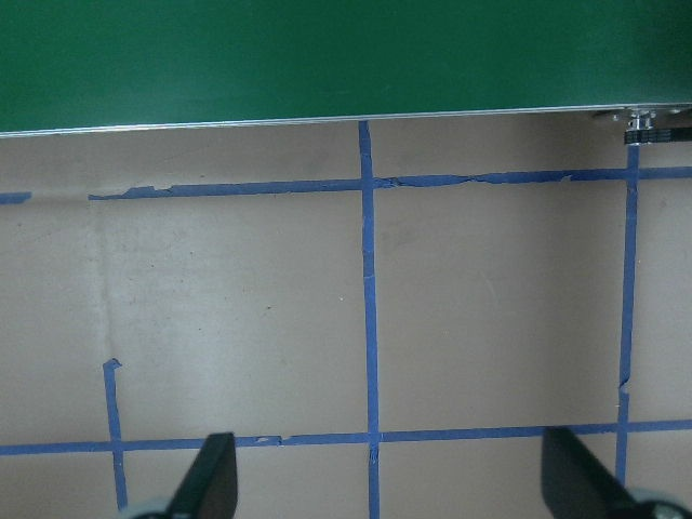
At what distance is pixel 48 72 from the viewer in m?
0.364

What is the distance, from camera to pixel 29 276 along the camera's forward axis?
18.13 inches

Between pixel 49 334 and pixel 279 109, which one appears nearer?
pixel 279 109

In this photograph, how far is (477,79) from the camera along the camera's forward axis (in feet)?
1.210

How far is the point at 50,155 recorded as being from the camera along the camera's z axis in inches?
17.57

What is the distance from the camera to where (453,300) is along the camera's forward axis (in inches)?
18.30

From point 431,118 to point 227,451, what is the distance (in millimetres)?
371

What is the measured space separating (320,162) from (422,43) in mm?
135

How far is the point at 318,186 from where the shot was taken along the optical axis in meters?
0.451

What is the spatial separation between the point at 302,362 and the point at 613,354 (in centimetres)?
29.4

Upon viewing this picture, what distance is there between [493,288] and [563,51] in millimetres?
206

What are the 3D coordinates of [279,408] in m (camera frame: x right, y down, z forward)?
(-0.068, 0.143, 0.477)

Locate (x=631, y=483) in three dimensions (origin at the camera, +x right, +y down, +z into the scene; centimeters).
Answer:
(27.6, 22.1, 48.9)

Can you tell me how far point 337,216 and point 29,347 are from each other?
0.315 meters

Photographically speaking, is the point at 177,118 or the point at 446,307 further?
the point at 446,307

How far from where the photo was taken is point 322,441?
0.482m

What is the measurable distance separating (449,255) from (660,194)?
0.199 metres

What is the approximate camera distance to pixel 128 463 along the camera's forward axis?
484 millimetres

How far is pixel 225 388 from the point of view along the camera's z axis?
0.475 m

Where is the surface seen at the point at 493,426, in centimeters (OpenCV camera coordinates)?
(13.8, 16.1, 48.1)

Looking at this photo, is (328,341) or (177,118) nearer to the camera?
(177,118)
